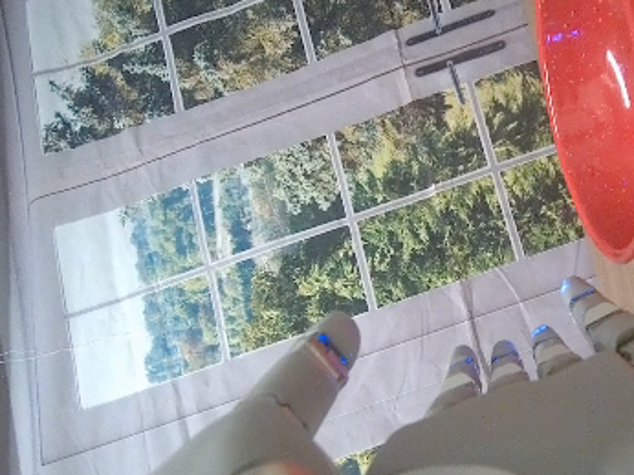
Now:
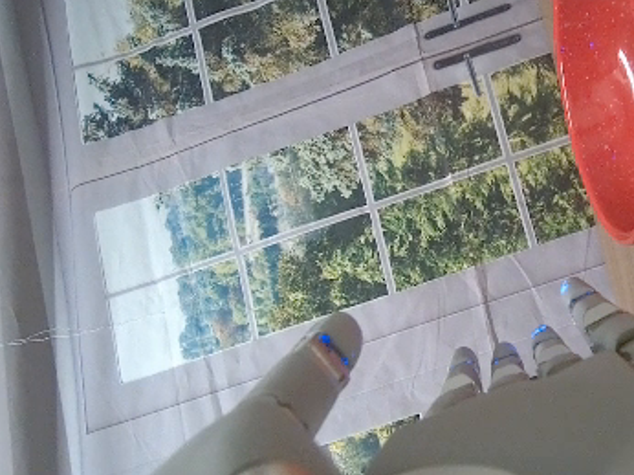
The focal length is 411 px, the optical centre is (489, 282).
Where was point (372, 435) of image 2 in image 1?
[352, 461]
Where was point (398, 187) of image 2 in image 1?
[379, 199]
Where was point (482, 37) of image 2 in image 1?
[465, 44]
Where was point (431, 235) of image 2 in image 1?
[413, 248]
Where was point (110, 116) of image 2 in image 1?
[73, 125]
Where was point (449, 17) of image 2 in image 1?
[431, 23]
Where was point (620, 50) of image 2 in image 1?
[608, 52]
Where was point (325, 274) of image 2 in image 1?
[301, 290]
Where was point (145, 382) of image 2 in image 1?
[107, 408]
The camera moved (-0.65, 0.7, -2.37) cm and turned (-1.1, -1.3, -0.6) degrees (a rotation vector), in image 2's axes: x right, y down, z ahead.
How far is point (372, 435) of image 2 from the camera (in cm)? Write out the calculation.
Same point in image 1: (352, 461)
Lens distortion: small, but non-square pixels can throw off triangulation
Depth ≈ 52.5 cm
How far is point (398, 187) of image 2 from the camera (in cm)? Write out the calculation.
Same point in image 1: (379, 199)
Lens distortion: small, but non-square pixels can throw off triangulation
Depth ≈ 55.8 cm
